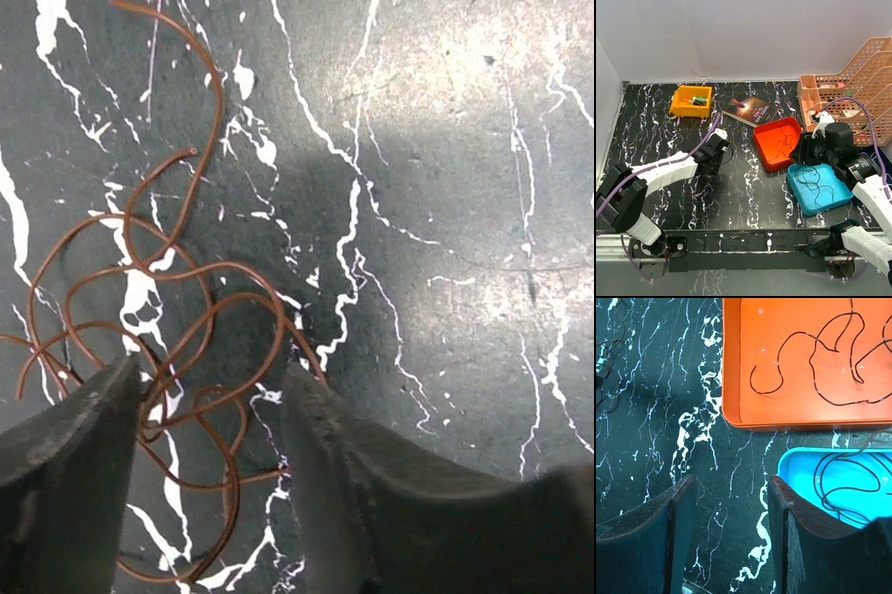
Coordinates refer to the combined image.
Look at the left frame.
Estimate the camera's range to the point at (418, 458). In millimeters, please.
82
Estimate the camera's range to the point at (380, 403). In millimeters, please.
181
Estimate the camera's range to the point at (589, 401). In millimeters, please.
173
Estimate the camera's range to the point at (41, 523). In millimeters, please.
64
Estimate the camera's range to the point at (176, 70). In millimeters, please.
161
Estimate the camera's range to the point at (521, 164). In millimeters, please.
158
